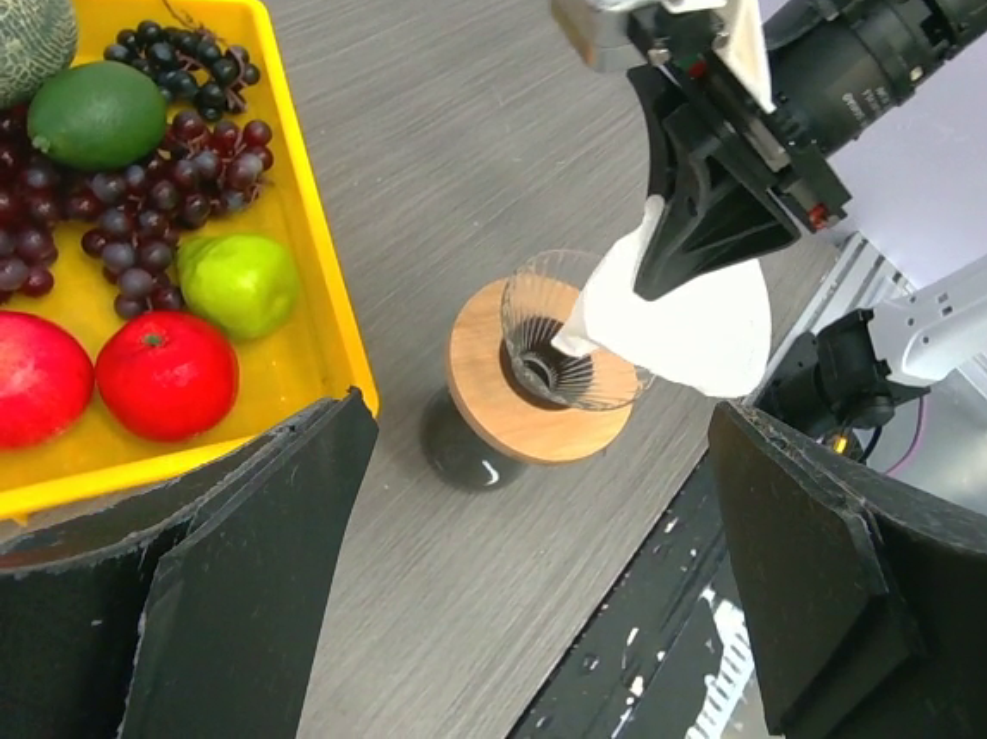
### Must the jaws be moved left so they line up with the paper near [701, 335]?
Nope.

### How far does the camera sit from the paper near [701, 335] in cm? Tell me briefly.
Its depth is about 32.8 cm.

### How far is the melon near [37, 6] in front of your fingers, counting only the direction they point in cm? Tell me briefly.
Roughly 31.7 cm ahead of the tips.

### Side offset from my fingertips to the melon near [37, 6] in cm? Tell me briefly.
Just about 29.6 cm to the left.

### Along the direction of approach, how far does the yellow tray near [312, 359] lie ahead of the tips in cm? Tell me briefly.
21.7 cm.

### how far sideways is the yellow tray near [312, 359] from the tool tip
(in cm) Tell me briefly.
About 16.9 cm to the left.

